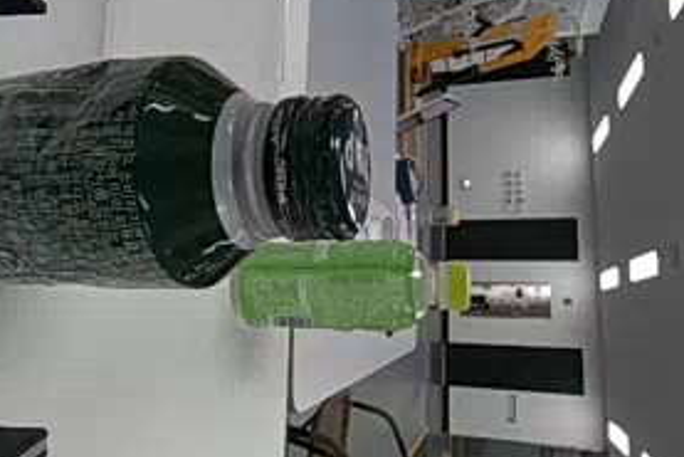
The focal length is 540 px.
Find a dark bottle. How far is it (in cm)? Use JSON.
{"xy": [109, 176], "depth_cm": 12.5}
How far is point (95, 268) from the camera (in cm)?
13.9
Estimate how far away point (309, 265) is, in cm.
34.6
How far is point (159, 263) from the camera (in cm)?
13.3
